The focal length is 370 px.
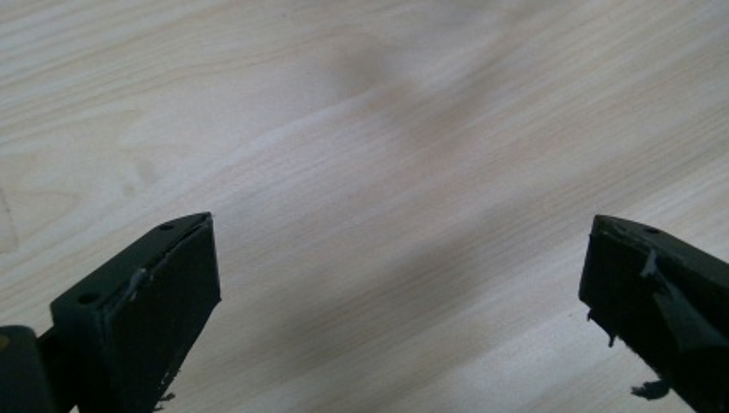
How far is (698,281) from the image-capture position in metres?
0.063

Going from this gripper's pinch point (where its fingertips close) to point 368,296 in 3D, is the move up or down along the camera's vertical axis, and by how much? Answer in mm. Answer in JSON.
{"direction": "down", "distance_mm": 24}

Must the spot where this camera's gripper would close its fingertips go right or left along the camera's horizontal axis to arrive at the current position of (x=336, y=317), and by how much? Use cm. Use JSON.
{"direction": "left", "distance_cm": 1.9}

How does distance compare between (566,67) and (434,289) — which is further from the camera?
(566,67)

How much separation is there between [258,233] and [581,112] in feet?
0.441

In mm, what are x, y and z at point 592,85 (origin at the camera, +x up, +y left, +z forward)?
(50, -93, 152)

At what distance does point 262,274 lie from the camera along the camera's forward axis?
13.0cm

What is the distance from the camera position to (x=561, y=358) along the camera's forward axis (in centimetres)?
12.7

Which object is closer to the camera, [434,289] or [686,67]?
[434,289]

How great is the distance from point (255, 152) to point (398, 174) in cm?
5.4

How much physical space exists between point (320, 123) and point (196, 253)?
3.05 inches

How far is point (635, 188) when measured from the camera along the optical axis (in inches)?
5.60

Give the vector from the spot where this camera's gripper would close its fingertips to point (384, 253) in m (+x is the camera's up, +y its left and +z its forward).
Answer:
(-0.009, 0.003, 0.020)

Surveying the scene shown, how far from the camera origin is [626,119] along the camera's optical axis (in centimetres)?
14.9

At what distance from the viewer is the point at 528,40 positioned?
15.5 cm

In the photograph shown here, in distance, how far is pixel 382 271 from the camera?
132 mm

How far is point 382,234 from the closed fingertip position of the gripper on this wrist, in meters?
0.021

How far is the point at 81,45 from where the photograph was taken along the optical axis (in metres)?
0.147

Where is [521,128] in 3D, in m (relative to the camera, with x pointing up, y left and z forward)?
(0.031, -0.062, 0.146)

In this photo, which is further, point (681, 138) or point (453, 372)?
point (681, 138)

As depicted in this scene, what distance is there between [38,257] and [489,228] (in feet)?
0.523

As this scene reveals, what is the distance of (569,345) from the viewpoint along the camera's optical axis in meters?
0.129

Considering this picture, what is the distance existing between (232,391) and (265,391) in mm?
11

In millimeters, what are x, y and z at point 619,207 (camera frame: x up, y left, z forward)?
(0, -97, 140)

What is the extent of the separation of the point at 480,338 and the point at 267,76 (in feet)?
0.412
